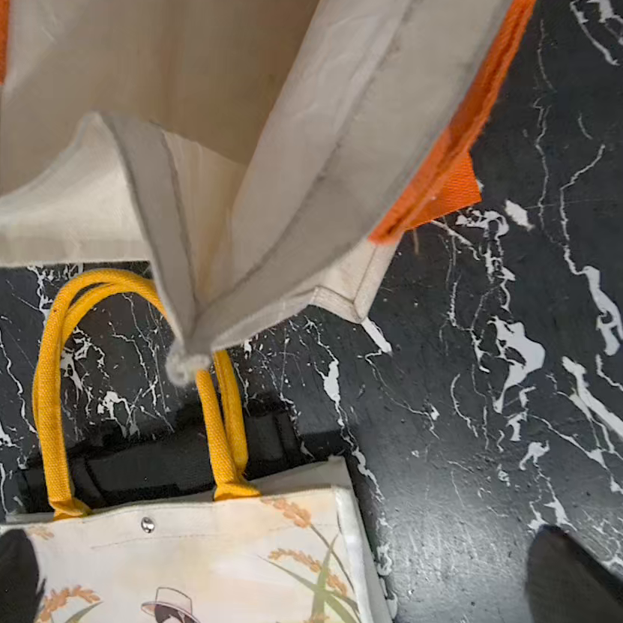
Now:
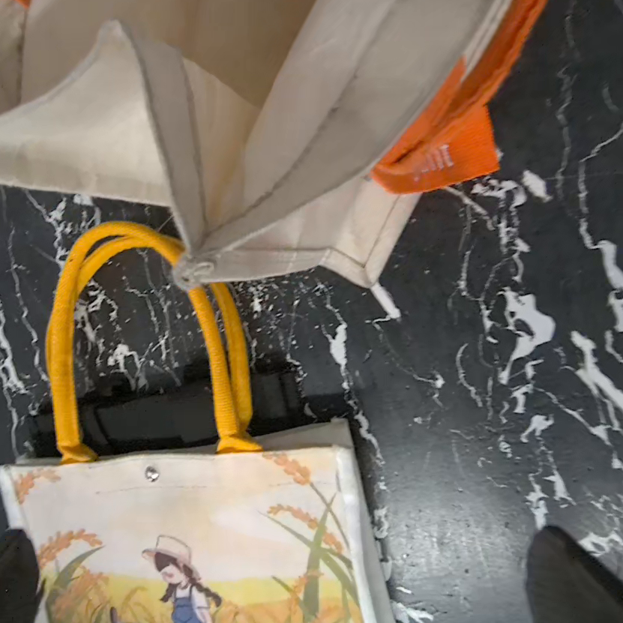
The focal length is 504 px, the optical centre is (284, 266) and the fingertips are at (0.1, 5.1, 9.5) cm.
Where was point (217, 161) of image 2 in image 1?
[204, 230]
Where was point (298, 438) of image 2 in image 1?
[295, 480]
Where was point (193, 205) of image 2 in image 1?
[183, 289]
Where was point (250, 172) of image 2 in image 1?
[238, 241]
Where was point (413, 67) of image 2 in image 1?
[398, 138]
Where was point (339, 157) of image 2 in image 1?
[328, 228]
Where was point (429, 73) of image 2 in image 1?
[414, 144]
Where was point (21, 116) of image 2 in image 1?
[0, 205]
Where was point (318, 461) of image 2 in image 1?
[318, 503]
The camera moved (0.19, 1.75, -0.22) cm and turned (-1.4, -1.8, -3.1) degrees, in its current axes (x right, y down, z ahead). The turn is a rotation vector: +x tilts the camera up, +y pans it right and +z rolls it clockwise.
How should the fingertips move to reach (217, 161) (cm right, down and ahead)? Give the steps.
In image 1: (204, 230)
Lens distortion: small, but non-square pixels can throw off triangulation
Depth ≈ 17.0 cm
Right of the camera ≈ -2.2 cm
Down from the camera ≈ -3.3 cm
Offset = (right, down, depth) - fingertips = (-2.2, -3.3, 17.0) - (0.1, 5.1, 9.5) = (-2.3, -8.4, 7.5) cm
Is that point where the fingertips would close? no
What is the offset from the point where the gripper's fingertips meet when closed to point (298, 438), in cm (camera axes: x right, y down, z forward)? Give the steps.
In image 1: (295, 480)
Lens distortion: small, but non-square pixels can throw off triangulation
Depth ≈ 35.5 cm
Right of the camera ≈ 1.0 cm
Down from the camera ≈ 11.3 cm
Offset = (right, down, depth) - fingertips = (1.0, 11.3, 35.5) - (0.1, 5.1, 9.5) = (0.9, 6.2, 26.0) cm
Is that point where the fingertips would close? no
